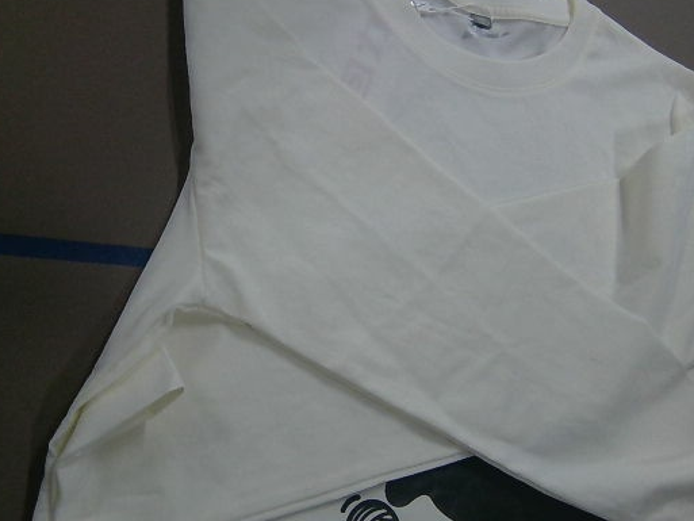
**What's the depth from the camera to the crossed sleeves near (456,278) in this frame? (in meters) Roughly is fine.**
Approx. 0.38 m.

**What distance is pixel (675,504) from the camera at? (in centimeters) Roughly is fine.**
Approx. 40 cm.

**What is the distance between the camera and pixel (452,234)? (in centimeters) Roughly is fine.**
Approx. 39 cm.

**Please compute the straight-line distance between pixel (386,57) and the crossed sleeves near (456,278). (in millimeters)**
Approx. 149 mm.

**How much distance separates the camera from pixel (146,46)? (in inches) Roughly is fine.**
Approx. 14 in.

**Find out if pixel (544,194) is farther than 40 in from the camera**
No.

